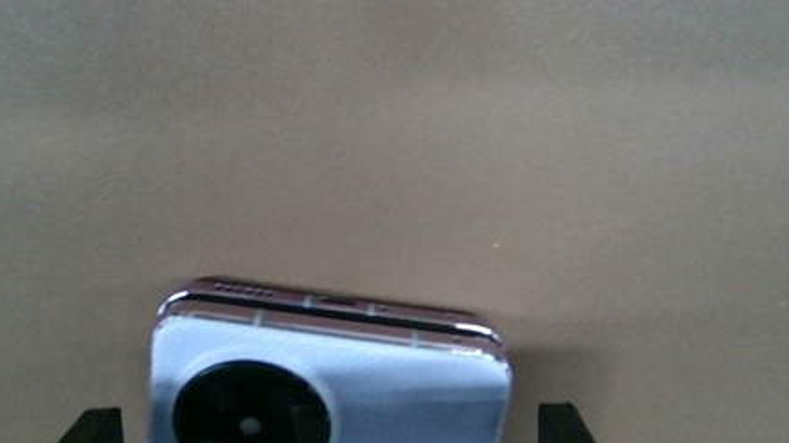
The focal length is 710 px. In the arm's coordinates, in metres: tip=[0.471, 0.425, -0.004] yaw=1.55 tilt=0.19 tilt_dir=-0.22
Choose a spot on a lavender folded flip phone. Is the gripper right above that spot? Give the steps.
Lavender folded flip phone: at (331, 425)
Spot straight below the gripper: (332, 418)
Gap right in the image ≈ 0.002 m
Gap up in the image ≈ 0.013 m
Image right, in the arm's axes = (cos(yaw), sin(yaw)) = (cos(1.55), sin(1.55)) = (0.021, 1.000)
Image up, in the arm's axes = (-sin(yaw), cos(yaw)) = (-1.000, 0.021)
Move = gap right × image right + gap up × image up = 0.002 × (0.021, 1.000) + 0.013 × (-1.000, 0.021) = (-0.013, 0.002) m
Target = tip + move = (0.471, 0.425) + (-0.013, 0.002) = (0.458, 0.427) m
Distance to move = √((-0.013)² + 0.002²) = 0.013 m
Lined up (within 0.02 m)? 0.013 < 0.02, so yes
